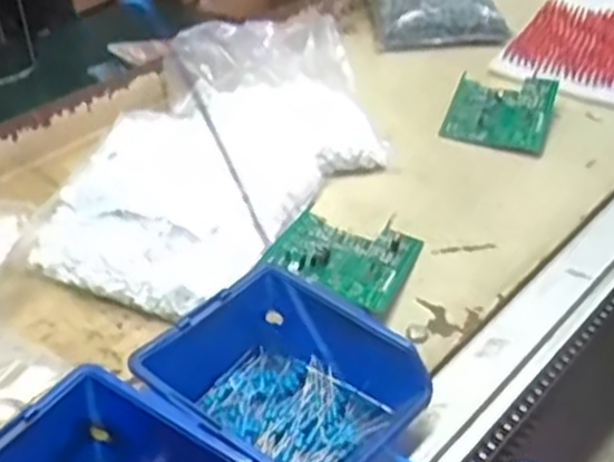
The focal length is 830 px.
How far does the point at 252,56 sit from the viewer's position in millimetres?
768

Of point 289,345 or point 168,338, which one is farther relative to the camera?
point 289,345

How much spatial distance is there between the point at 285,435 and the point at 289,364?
5.4cm

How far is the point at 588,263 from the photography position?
594 millimetres

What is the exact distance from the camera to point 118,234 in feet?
1.938

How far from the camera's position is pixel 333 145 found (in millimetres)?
715

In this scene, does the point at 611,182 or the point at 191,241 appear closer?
the point at 191,241

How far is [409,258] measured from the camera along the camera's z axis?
0.622m

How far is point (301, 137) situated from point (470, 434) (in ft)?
1.084

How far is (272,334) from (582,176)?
0.376 meters

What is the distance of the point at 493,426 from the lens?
1.583 feet

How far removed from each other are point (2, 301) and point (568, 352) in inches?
15.04

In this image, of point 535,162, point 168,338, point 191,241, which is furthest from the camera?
point 535,162

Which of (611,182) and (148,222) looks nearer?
(148,222)

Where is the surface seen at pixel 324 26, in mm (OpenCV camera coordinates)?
(18, -208, 846)

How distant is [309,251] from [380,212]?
0.393ft

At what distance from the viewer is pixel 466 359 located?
517mm

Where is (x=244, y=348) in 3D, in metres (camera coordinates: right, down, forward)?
(-0.039, 0.074, 0.518)

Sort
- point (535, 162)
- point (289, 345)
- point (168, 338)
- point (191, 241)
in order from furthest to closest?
point (535, 162) → point (191, 241) → point (289, 345) → point (168, 338)

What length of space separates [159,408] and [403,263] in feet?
0.830

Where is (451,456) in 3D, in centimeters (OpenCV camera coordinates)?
(8.3, 12.9, 47.0)

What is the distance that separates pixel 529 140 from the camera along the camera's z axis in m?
0.751

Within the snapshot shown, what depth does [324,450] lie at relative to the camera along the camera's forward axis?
46.2 cm
